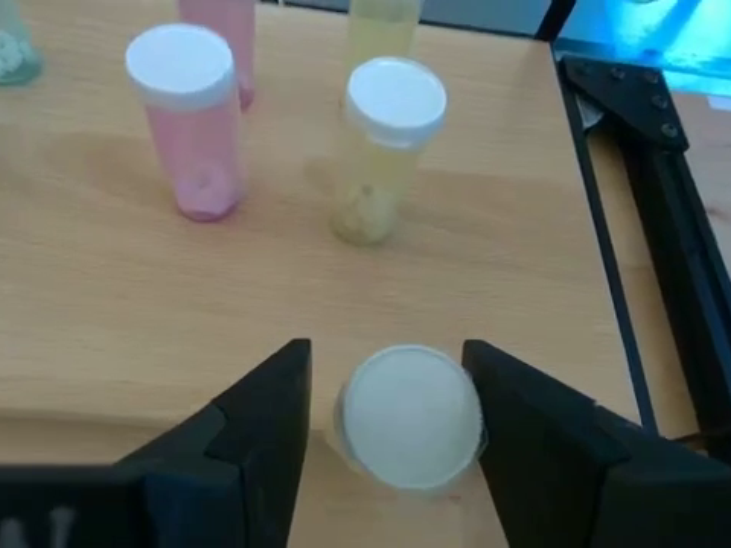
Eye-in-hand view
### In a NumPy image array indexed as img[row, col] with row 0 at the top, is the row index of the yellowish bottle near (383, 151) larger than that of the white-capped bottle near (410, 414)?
no

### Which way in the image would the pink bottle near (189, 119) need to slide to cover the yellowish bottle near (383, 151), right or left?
right

